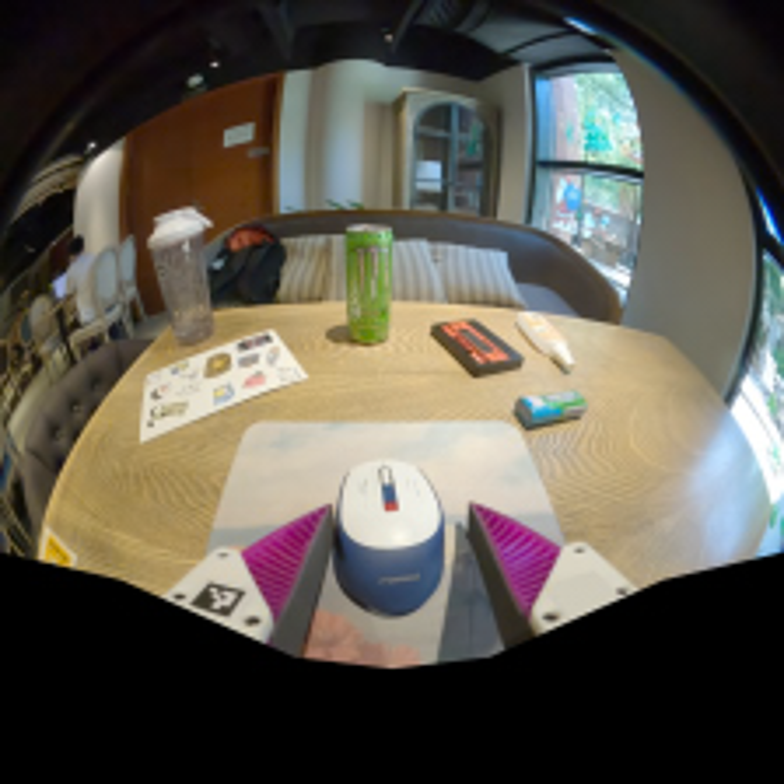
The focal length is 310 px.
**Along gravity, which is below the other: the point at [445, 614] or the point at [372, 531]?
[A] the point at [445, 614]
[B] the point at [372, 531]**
A

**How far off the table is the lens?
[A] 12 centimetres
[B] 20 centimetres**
B

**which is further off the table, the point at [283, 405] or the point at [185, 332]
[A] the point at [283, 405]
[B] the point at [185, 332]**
B

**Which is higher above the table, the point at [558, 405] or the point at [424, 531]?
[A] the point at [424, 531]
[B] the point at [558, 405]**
A

